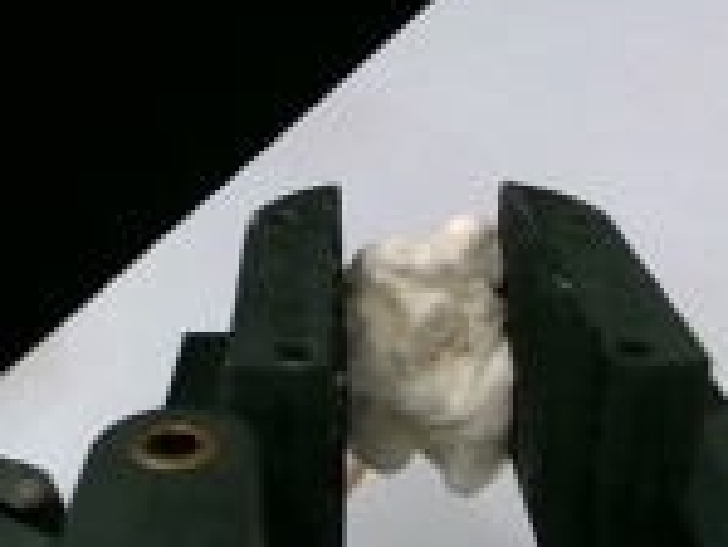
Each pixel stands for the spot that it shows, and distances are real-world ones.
Length of the straight line joining the spot at (364, 358) and the spot at (368, 75)? No need to be exact.
=> 427 mm.
Estimate how far the spot at (324, 36) lies from the spot at (119, 231) in the physical scene. No need to be exact.
=> 299 mm.
Say the depth of the spot at (368, 75). No need to be exact.
=> 505 mm.
Seen from the camera, which is farther off, the spot at (70, 344) or the spot at (461, 393)?
=> The spot at (70, 344).
Check the photo: how much farther is the spot at (324, 36) than the spot at (632, 544)? No need to be exact.
=> 1032 mm.
Work out how far the spot at (632, 544) is from the spot at (461, 393). No need to be exact.
=> 19 mm.
